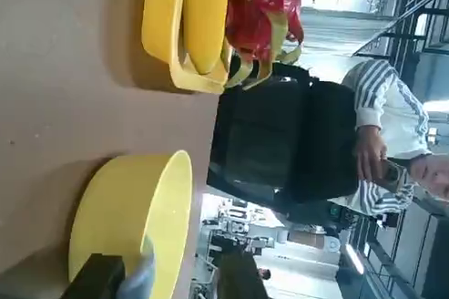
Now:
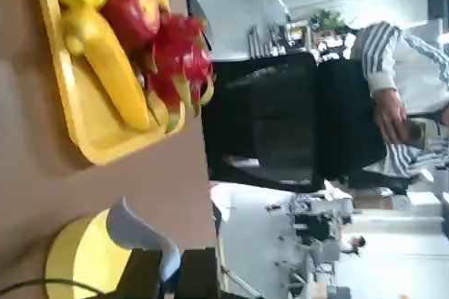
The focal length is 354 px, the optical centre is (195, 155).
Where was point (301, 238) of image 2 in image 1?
[212, 259]
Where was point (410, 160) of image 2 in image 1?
[376, 200]
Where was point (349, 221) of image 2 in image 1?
[259, 252]
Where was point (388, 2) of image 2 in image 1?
[338, 62]
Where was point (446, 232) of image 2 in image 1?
[338, 280]
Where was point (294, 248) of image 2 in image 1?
[204, 268]
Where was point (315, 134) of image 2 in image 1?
[293, 154]
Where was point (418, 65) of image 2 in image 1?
[400, 112]
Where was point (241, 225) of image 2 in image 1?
hidden
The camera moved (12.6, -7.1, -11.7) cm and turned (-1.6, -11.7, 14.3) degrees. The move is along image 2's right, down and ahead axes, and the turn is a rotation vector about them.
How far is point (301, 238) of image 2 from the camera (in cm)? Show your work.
In image 1: (212, 259)
Lens distortion: small
With the camera's turn undone = (212, 259) rotated by (1.6, 11.7, -14.3) degrees = (310, 235)
Parallax in x = 310 - 301 = 9 px, too small to triangulate
Depth by eye ≈ 608.6 cm
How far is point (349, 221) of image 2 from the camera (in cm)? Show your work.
In image 1: (259, 252)
Lens distortion: small
With the camera's turn undone = (259, 252) rotated by (1.6, 11.7, -14.3) degrees = (359, 218)
Parallax in x = 359 - 349 = 10 px
Pixels from centre = 359 - 195 = 164 px
Depth = (focal length * move right - pixels from centre * move ahead) / parallax = (354 * 12.6 - 164 * (-11.7)) / 10 = (4460.4 - (-1918.8)) / 10 = 6379.2 / 10 = 637.9 cm
